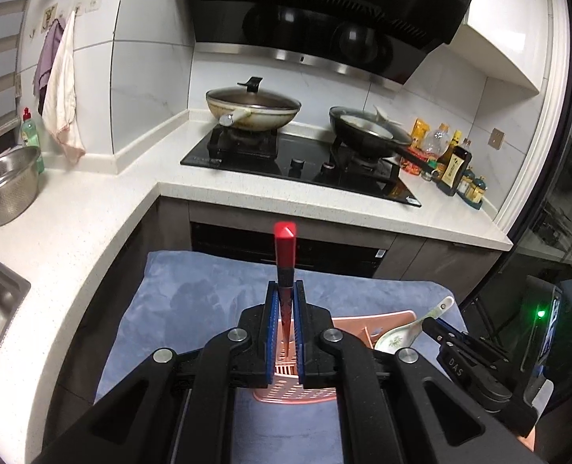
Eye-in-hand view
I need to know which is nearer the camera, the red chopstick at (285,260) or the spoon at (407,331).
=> the red chopstick
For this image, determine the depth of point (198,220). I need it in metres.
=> 0.634 m
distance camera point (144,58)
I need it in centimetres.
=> 47.4 cm
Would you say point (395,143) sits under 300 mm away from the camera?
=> nope
